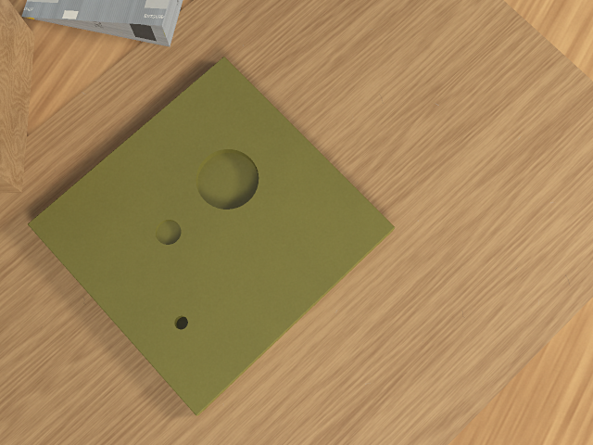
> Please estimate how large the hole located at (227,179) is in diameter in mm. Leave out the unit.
37
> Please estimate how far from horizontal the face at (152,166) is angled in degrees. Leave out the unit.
0
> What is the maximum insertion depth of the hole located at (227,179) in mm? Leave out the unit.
7
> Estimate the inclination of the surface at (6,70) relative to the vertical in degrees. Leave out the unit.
0
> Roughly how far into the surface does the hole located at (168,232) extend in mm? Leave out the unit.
3
